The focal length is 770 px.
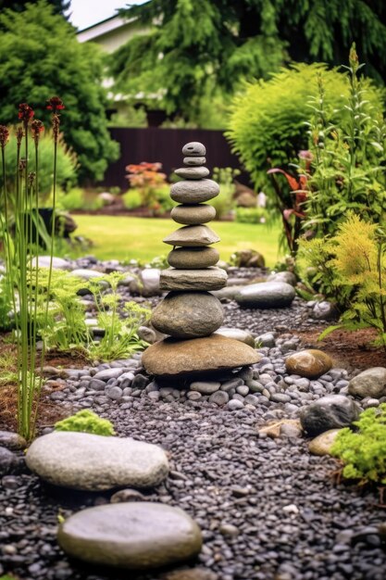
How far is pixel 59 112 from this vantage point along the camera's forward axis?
16016 millimetres

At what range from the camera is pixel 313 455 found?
4188mm

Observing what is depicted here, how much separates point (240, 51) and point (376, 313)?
11969mm

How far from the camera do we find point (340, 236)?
531 centimetres

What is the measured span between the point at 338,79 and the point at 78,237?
16.2ft

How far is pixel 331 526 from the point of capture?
346 centimetres

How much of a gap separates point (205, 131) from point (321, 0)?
5378mm

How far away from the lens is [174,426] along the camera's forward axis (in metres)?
4.56

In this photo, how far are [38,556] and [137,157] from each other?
61.4ft

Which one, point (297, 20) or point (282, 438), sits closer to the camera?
point (282, 438)

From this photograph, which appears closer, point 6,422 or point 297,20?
point 6,422

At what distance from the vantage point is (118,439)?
3.84 metres

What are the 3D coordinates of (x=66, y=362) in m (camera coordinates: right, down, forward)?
(-0.96, 0.55, 5.82)

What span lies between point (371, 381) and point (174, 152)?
54.4ft

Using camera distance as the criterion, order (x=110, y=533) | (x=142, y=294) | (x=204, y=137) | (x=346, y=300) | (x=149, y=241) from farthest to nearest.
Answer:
(x=204, y=137) > (x=149, y=241) > (x=142, y=294) > (x=346, y=300) > (x=110, y=533)

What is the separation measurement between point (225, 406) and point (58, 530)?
1.87 meters

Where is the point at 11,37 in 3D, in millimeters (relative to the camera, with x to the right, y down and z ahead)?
(-3779, -5254, 15953)

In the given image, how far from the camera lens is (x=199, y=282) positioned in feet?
17.4

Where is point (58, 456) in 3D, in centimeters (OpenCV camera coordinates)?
(-64, 80, 367)

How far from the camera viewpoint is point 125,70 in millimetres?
18672

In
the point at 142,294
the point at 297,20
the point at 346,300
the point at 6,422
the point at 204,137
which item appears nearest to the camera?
the point at 6,422

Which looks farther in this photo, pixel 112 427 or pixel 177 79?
pixel 177 79

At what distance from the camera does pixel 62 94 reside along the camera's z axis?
1603 cm
